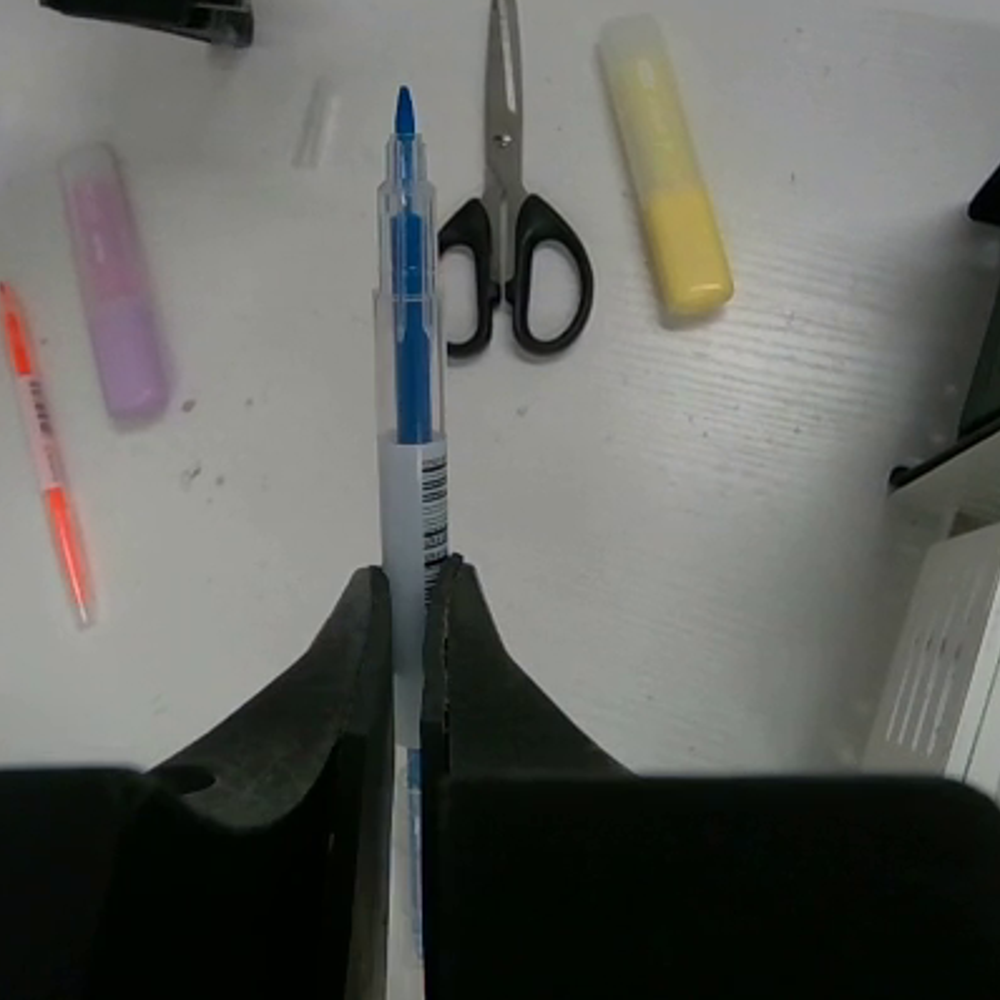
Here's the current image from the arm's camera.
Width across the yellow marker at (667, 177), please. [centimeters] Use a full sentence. The yellow marker at (667, 177) measures 2.3cm across.
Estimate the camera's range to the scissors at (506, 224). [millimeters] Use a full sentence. The scissors at (506, 224) appears at a camera distance of 369mm.
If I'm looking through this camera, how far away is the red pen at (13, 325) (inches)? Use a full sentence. The depth of the red pen at (13, 325) is 15.6in.
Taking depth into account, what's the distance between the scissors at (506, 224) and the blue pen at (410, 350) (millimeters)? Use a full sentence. The vector from the scissors at (506, 224) to the blue pen at (410, 350) has a length of 251mm.
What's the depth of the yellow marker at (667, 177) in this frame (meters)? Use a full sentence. From where the picture was taken, the yellow marker at (667, 177) is about 0.351m away.
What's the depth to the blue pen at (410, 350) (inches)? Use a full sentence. The camera is separated from the blue pen at (410, 350) by 5.1in.
